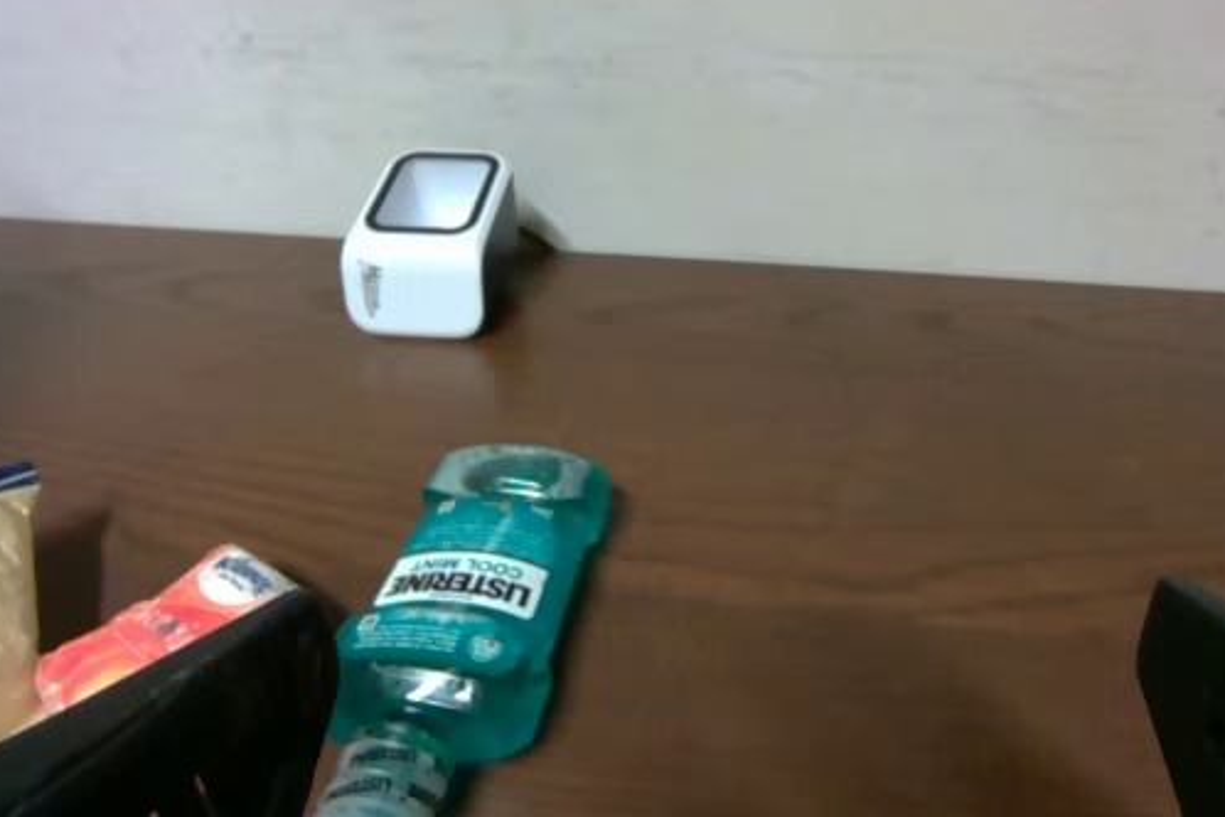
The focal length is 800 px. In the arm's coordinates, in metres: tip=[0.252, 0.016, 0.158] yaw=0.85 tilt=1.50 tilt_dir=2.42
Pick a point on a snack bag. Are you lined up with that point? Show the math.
Snack bag: pixel (229, 584)
Spot straight below the gripper: below the picture
Offset right in the picture ≈ -0.176 m
Offset up in the picture ≈ 0.141 m
Picture right, in the arm's axes = (cos(yaw), sin(yaw)) = (cos(0.85), sin(0.85)) = (0.660, 0.751)
Picture up, in the arm's axes = (-sin(yaw), cos(yaw)) = (-0.751, 0.660)
Move = offset right × picture right + offset up × picture up = -0.176 × (0.660, 0.751) + 0.141 × (-0.751, 0.660) = (-0.222, -0.039) m
Target = tip + move = (0.252, 0.016) + (-0.222, -0.039) = (0.030, -0.023) m
Length of the move = √((-0.222)² + (-0.039)²) = 0.225 m
Lined up (within 0.02 m)? 0.225 ≥ 0.02, so no
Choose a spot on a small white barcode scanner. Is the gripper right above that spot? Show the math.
Small white barcode scanner: pixel (431, 237)
Spot straight below the gripper: below the picture
Offset right in the picture ≈ -0.178 m
Offset up in the picture ≈ 0.388 m
Picture right, in the arm's axes = (cos(yaw), sin(yaw)) = (cos(0.85), sin(0.85)) = (0.660, 0.751)
Picture up, in the arm's axes = (-sin(yaw), cos(yaw)) = (-0.751, 0.660)
Move = offset right × picture right + offset up × picture up = -0.178 × (0.660, 0.751) + 0.388 × (-0.751, 0.660) = (-0.409, 0.122) m
Target = tip + move = (0.252, 0.016) + (-0.409, 0.122) = (-0.157, 0.138) m
Length of the move = √((-0.409)² + 0.122²) = 0.427 m
Lined up (within 0.02 m)? 0.427 ≥ 0.02, so no
